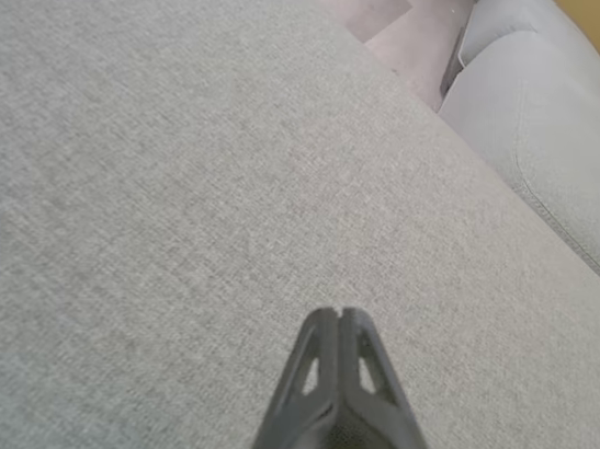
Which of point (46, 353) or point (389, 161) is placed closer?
point (46, 353)

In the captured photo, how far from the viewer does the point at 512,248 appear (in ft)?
1.005

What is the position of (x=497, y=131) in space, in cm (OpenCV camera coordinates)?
(27.3, -12.8, 74.5)

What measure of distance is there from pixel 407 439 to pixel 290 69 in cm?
23.2

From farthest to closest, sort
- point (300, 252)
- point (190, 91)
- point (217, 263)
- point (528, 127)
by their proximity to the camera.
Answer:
point (528, 127) → point (190, 91) → point (300, 252) → point (217, 263)

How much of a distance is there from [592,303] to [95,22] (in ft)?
1.050

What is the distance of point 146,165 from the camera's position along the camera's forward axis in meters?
0.175

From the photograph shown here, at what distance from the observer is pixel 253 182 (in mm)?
199

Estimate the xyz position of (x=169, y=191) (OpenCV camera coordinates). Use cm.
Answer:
(-4.1, -1.0, 17.4)

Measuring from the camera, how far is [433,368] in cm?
19.3

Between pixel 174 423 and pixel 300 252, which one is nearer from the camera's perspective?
pixel 174 423

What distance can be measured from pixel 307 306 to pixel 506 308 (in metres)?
0.123

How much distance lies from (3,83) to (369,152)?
159 millimetres

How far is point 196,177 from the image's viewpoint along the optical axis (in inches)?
7.28

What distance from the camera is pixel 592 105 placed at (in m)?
1.044

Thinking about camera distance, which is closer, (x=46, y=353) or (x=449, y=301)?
(x=46, y=353)

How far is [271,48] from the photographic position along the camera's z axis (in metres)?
0.278

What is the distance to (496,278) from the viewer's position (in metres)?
0.265

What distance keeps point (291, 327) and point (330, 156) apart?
9.9 cm

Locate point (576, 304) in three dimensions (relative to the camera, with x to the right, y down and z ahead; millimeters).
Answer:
(167, 48, 312)

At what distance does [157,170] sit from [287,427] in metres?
0.121

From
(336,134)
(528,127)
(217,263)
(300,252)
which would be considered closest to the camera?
(217,263)

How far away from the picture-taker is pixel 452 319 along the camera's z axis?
0.718 feet
